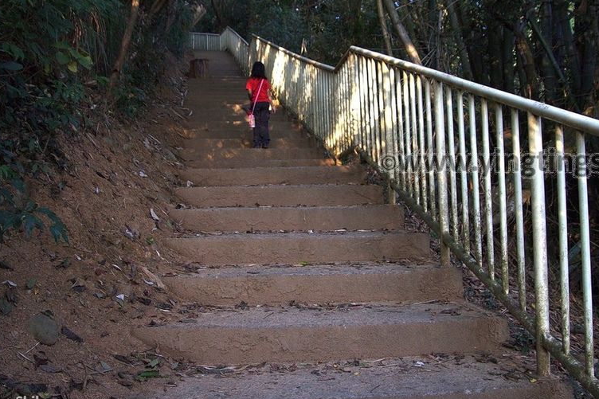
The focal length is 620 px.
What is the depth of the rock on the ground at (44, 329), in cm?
263.3
